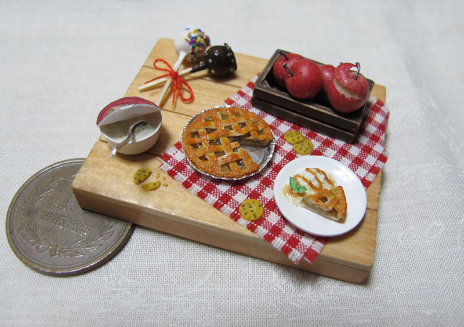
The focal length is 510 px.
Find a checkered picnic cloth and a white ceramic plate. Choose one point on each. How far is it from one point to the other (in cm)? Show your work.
Checkered picnic cloth: at (283, 153), depth: about 10.0 cm
White ceramic plate: at (312, 217), depth: about 8.9 cm
Difference across the image: about 1.2 cm
Depth difference = 10.0 - 8.9 = 1.1 cm
Distance = sqrt(difference across the image^2 + depth difference^2) = sqrt(1.2^2 + 1.1^2) = 1.6 cm
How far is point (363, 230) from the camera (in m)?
0.09
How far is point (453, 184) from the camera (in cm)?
10.9
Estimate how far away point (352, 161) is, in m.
0.10
